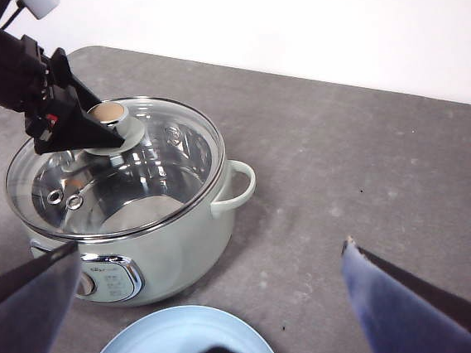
To line up with the lid @ (79, 194), the gripper must shift left.
Measured at the fingertips, my distance to the plate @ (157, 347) is 30.2 cm.
Looking down the gripper's axis, the fingertips are behind the lid @ (79, 194) by 32.1 cm.
